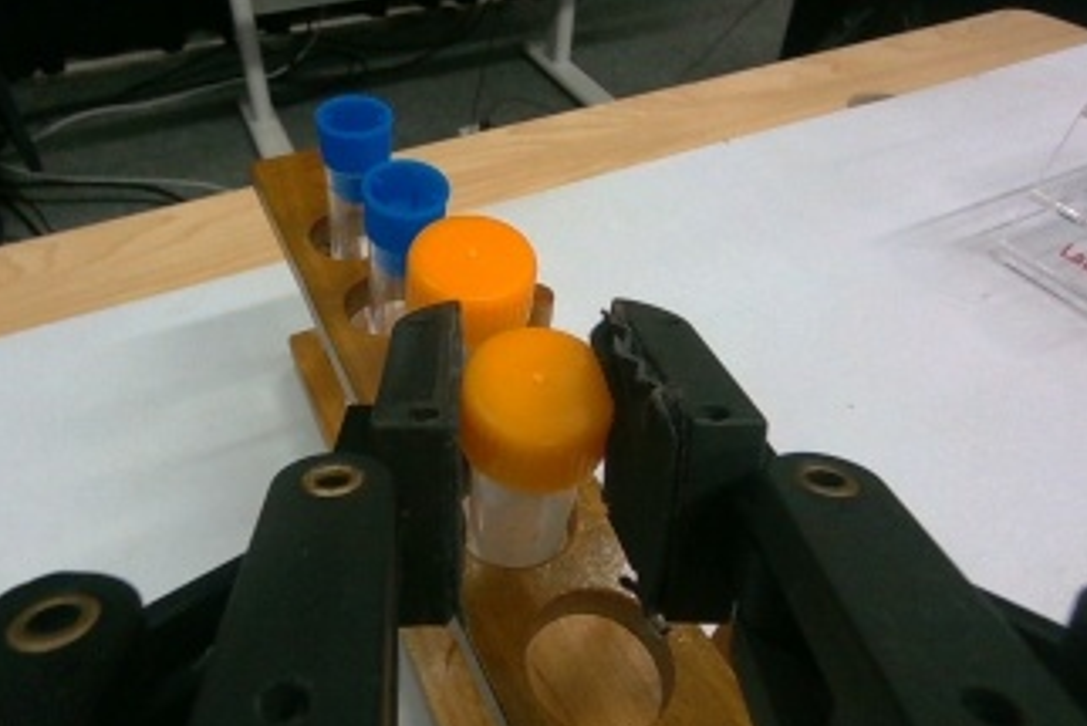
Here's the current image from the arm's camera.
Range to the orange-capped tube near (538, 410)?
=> Depth: 3.4in.
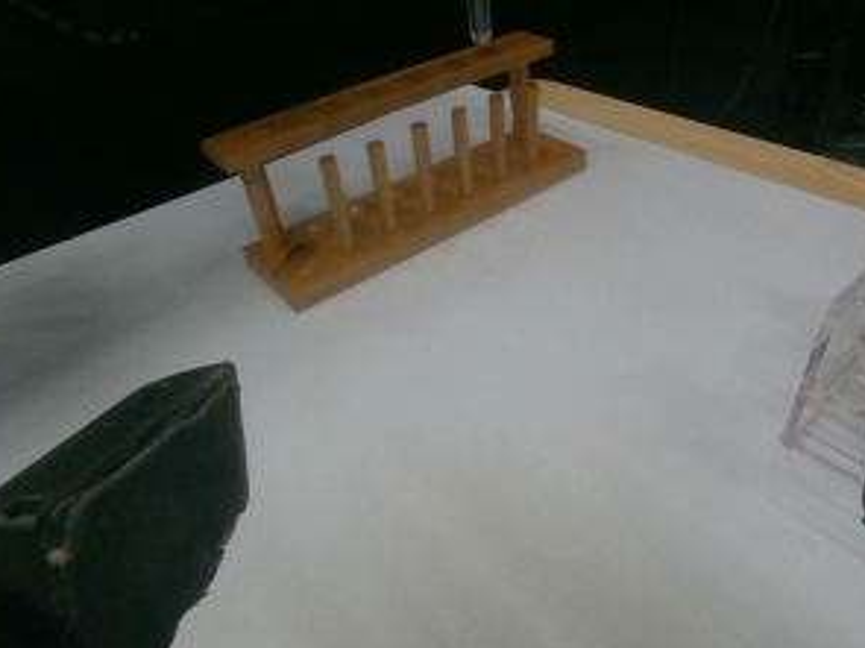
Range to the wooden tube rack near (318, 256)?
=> Depth: 15.0in.
